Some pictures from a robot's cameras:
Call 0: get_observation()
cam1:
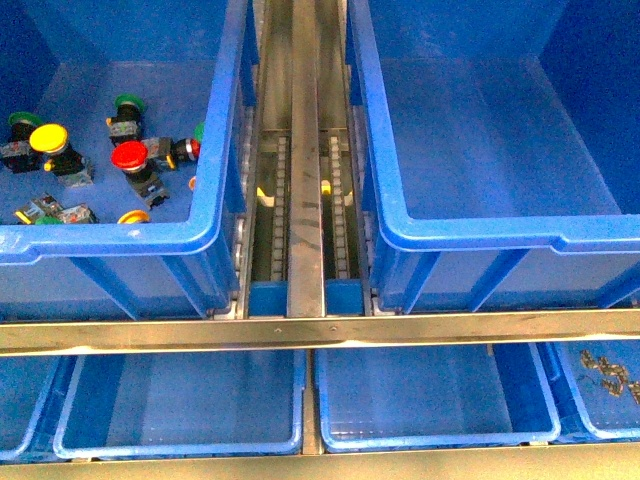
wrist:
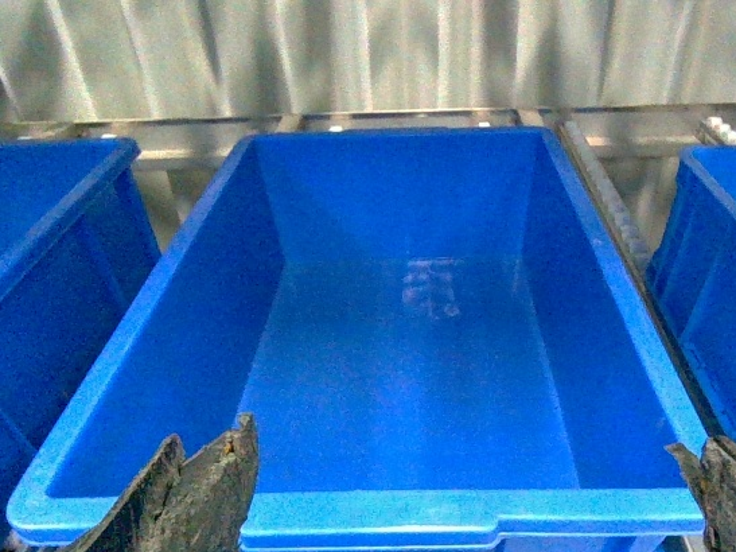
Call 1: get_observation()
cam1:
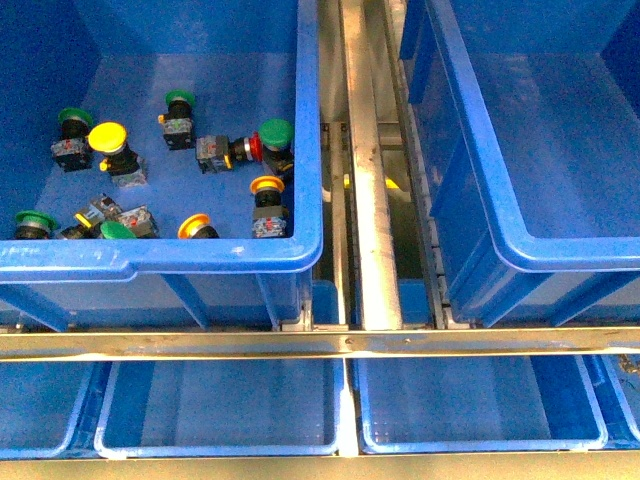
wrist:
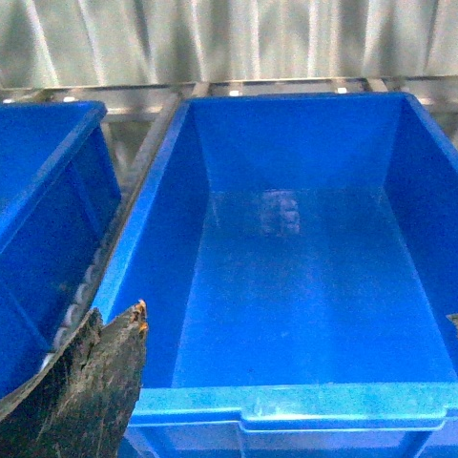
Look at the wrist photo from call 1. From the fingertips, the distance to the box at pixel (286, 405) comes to 14.6 centimetres.
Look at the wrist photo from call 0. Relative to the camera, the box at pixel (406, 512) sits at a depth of 25.0 centimetres.
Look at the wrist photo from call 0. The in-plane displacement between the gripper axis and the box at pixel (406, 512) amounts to 2.0 centimetres left and 12.9 centimetres down.
